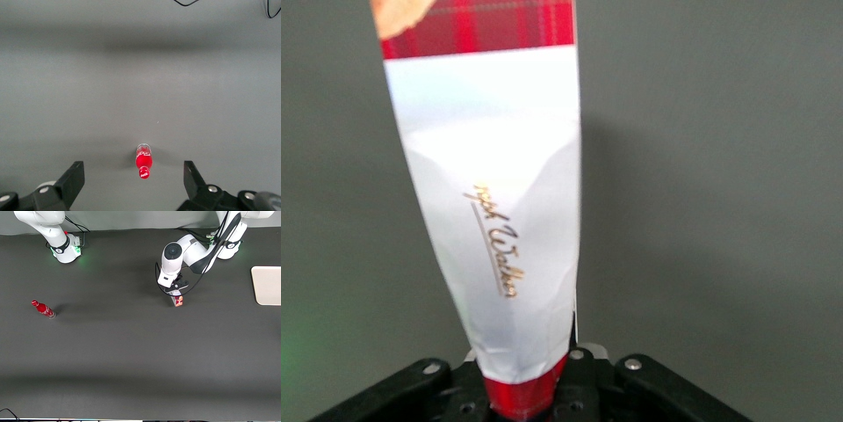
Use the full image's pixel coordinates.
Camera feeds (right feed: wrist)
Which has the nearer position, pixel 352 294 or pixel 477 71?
pixel 477 71

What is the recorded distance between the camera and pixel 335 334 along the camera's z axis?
27.2 cm

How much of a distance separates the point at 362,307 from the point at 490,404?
22.4cm

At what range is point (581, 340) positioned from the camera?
0.24 m

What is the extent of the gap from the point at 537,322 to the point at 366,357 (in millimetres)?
266

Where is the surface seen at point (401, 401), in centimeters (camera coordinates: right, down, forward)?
(-4.6, 5.2, 9.5)

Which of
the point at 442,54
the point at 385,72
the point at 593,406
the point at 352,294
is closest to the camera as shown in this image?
the point at 442,54

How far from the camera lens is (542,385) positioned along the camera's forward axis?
0.09 m

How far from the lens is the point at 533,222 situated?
70mm

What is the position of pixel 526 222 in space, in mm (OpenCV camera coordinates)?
(-8, 1, 69)

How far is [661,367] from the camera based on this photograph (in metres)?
0.11

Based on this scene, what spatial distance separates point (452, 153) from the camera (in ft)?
0.21

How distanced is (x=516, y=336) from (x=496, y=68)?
0.186ft

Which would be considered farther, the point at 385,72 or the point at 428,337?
the point at 428,337

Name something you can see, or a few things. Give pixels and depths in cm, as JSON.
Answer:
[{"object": "red cookie box", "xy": [490, 220], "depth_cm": 6.7}]

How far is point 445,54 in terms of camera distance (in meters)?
0.06

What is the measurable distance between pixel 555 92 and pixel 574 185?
2.0 centimetres

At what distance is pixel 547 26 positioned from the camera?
0.06 m
